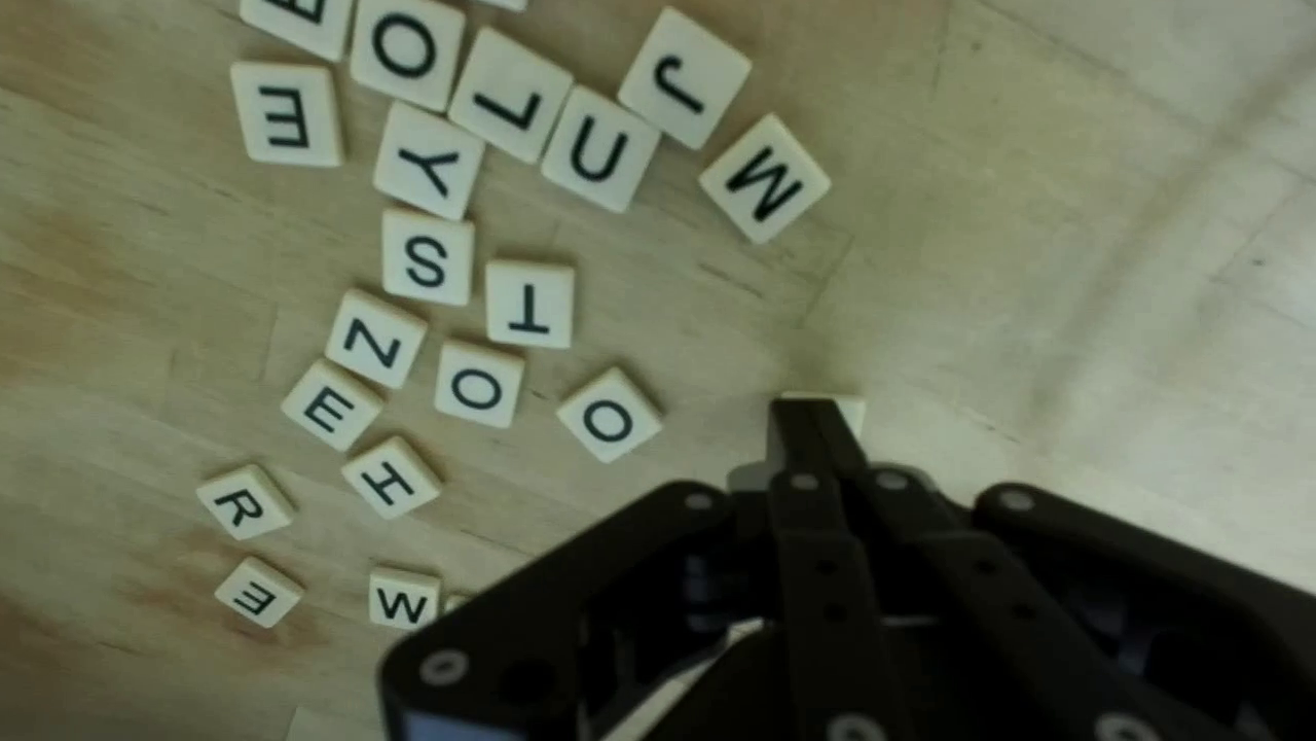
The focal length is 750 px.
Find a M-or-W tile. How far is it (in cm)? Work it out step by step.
Position in the image: (765, 180)
Endpoints: (726, 214), (803, 148)
Size in the image = sqrt((803 - 726)**2 + (214 - 148)**2) = 101 px
Physical size ~ 1.9 cm
Depth = focal length * physical size / size in the image = 750 * 1.9 / 101 = 14.1 cm
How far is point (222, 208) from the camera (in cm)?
16.1
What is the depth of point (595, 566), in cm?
10.3
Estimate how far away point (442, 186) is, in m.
0.15
